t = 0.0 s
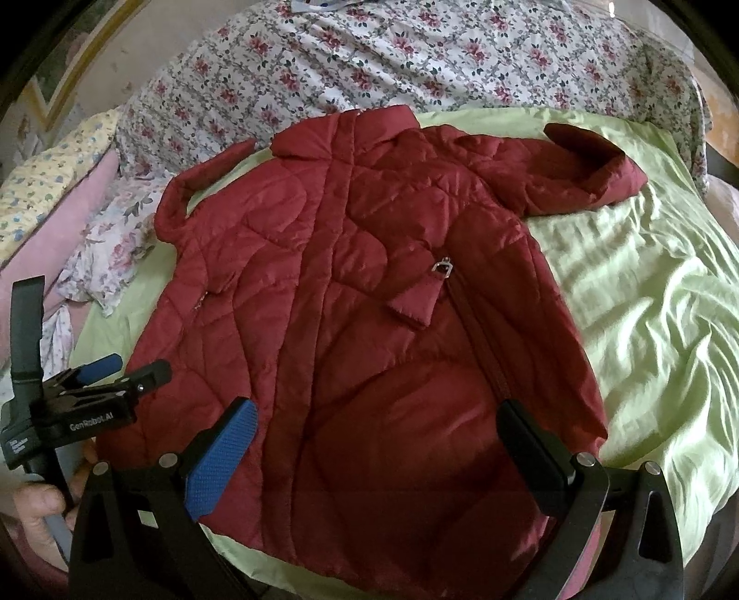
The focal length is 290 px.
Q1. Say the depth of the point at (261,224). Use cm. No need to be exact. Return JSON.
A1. {"value_cm": 35}

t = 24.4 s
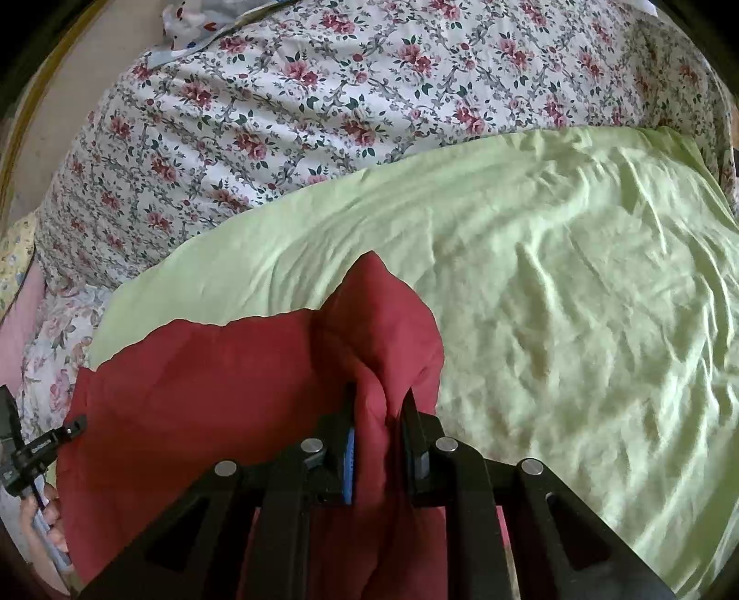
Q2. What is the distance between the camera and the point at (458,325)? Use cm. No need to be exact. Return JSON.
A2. {"value_cm": 20}

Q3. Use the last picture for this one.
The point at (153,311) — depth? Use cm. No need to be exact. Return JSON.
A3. {"value_cm": 35}

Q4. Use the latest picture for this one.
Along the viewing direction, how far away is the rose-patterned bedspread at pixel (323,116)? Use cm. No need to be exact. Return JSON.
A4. {"value_cm": 29}

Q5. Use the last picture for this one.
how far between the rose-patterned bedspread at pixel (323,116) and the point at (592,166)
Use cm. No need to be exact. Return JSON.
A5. {"value_cm": 33}

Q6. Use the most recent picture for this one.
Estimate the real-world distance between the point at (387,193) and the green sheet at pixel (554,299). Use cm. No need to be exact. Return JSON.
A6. {"value_cm": 22}

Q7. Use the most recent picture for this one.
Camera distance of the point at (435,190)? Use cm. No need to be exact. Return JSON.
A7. {"value_cm": 29}

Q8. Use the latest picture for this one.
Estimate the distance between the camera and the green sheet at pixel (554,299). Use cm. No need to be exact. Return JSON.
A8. {"value_cm": 18}

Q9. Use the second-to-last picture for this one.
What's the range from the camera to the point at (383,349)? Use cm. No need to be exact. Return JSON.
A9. {"value_cm": 22}

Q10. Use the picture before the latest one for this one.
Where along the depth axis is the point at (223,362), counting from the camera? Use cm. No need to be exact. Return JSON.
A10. {"value_cm": 26}

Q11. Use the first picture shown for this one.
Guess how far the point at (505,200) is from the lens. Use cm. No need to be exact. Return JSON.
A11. {"value_cm": 28}

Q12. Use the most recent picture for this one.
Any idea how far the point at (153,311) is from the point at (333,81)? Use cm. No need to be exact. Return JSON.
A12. {"value_cm": 42}

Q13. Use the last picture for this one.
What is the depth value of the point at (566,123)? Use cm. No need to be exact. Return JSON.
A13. {"value_cm": 28}

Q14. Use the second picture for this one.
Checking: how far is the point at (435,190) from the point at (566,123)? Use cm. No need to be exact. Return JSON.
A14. {"value_cm": 26}

